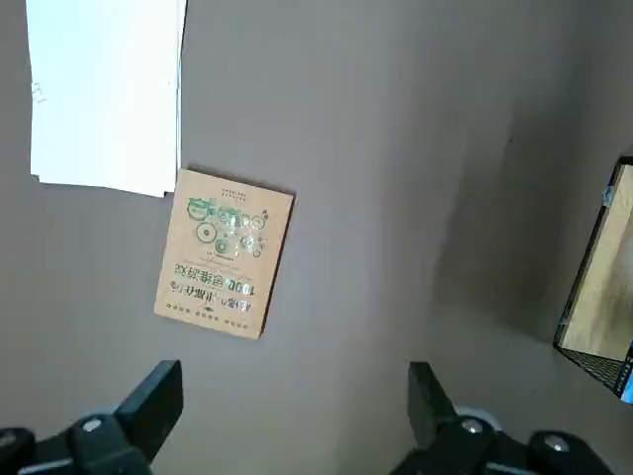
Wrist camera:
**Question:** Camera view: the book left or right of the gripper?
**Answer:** left

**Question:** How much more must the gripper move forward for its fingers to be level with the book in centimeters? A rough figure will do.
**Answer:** 42

